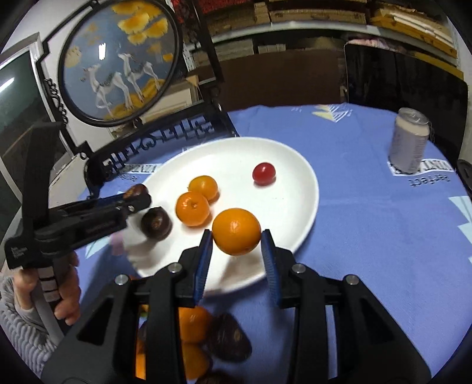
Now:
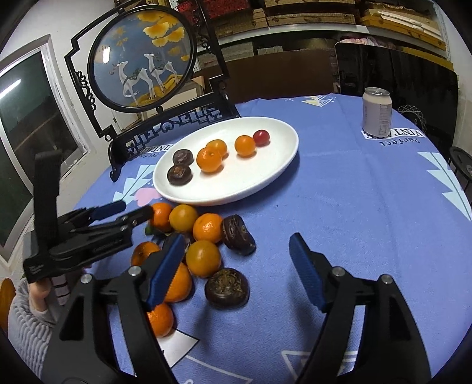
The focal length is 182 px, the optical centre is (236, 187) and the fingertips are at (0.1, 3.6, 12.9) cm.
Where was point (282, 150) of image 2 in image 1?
[294, 194]
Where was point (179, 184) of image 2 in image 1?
[156, 238]
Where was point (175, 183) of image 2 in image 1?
[151, 237]
